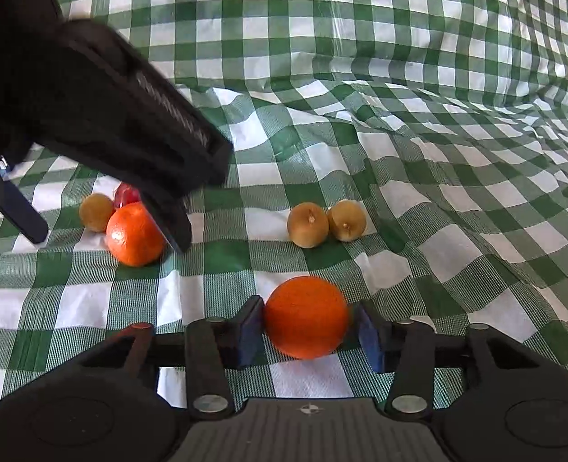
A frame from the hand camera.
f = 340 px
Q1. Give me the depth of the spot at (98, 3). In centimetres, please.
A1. 31.7 centimetres.

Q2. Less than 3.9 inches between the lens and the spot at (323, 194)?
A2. No.

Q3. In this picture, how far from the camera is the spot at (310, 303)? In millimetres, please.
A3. 123 millimetres.

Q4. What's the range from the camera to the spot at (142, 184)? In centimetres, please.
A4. 11.8 centimetres.

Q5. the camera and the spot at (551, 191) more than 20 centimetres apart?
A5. Yes.

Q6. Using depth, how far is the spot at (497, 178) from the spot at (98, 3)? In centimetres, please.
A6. 51.3 centimetres.

